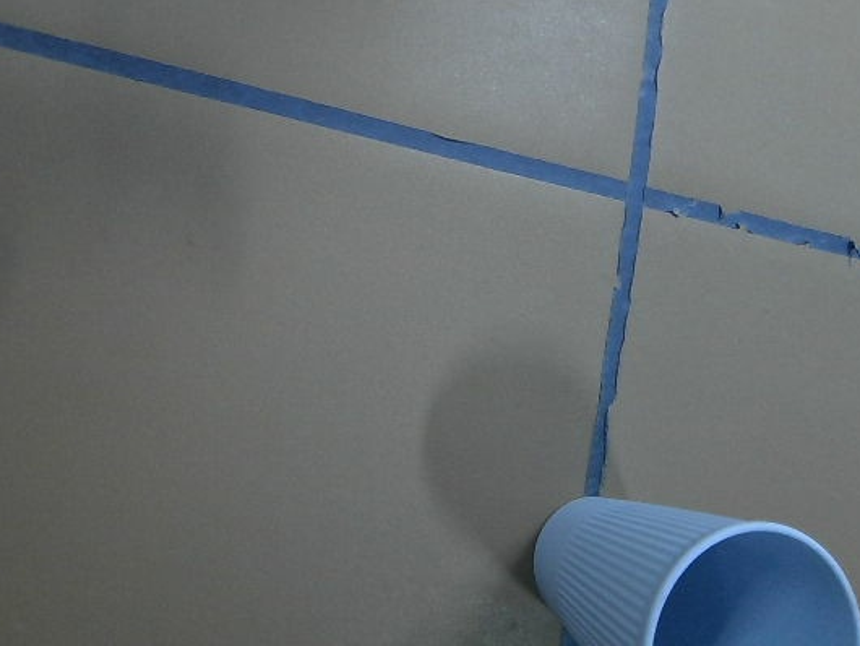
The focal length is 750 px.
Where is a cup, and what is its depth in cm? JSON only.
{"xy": [633, 573], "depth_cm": 25.6}
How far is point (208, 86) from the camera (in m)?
0.321
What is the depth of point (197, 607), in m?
0.303
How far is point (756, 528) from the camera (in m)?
0.247
